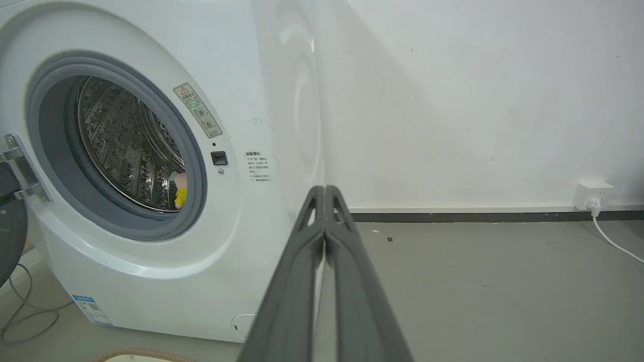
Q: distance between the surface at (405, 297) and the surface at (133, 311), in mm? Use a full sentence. The segment joining the surface at (405, 297) and the surface at (133, 311) has a length of 691 millimetres.
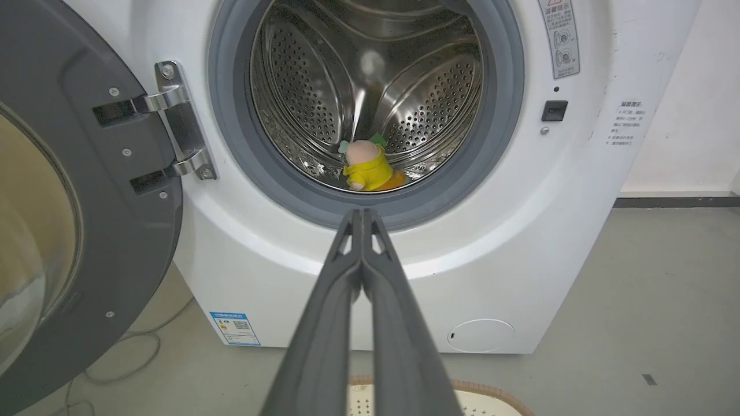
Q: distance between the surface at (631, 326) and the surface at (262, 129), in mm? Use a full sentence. The segment joining the surface at (631, 326) and the surface at (262, 129) has a length of 839 millimetres.
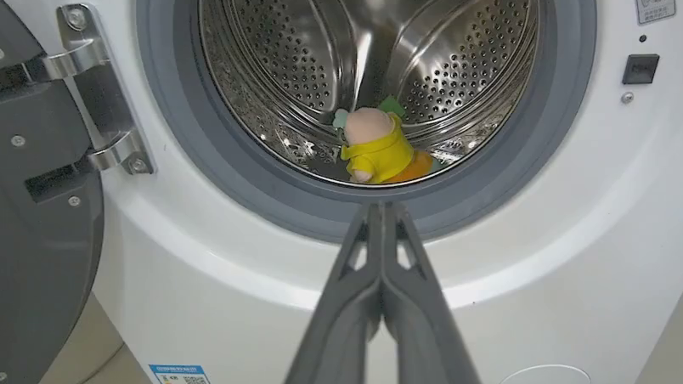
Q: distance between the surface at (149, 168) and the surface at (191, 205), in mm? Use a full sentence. The segment joining the surface at (149, 168) and the surface at (191, 205) has a length of 49 millimetres.
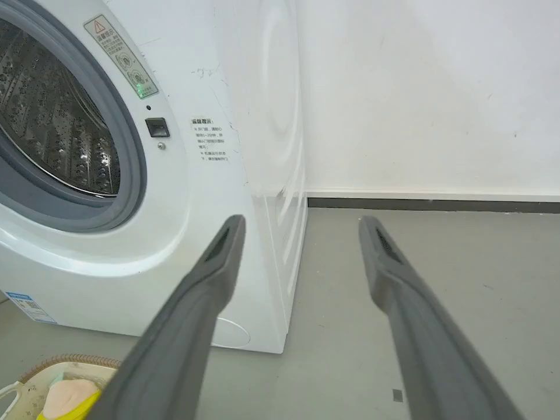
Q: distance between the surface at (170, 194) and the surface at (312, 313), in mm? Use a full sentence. The segment joining the surface at (170, 194) and the surface at (312, 313) has a length of 435 millimetres.
